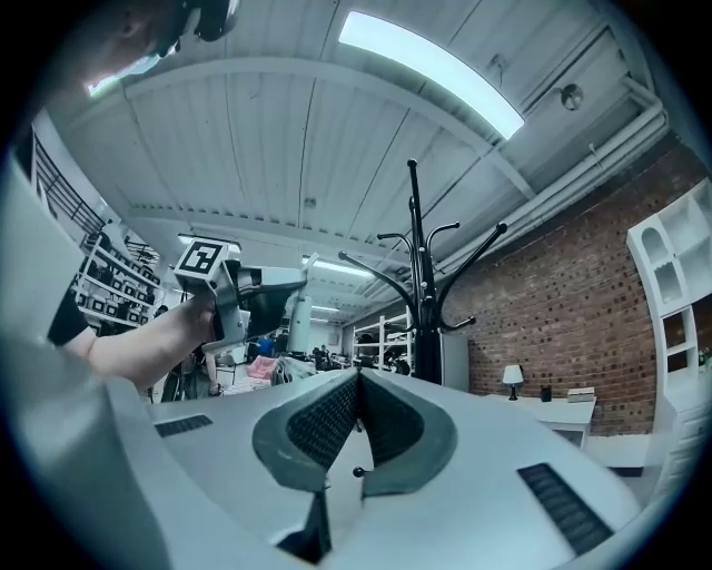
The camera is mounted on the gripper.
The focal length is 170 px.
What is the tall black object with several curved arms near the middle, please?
A coat stand
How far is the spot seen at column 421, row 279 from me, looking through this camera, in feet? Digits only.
1.2
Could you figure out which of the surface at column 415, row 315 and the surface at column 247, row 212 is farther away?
surface at column 247, row 212
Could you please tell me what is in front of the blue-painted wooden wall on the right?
The wall on the right is actually brown brick, and there is a white desk with a small lamp in front of it.
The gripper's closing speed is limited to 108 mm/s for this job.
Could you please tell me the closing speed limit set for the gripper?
The gripper's closing speed limit is 108 mm/s.
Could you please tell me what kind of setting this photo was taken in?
A large indoor workshop or warehouse-like space
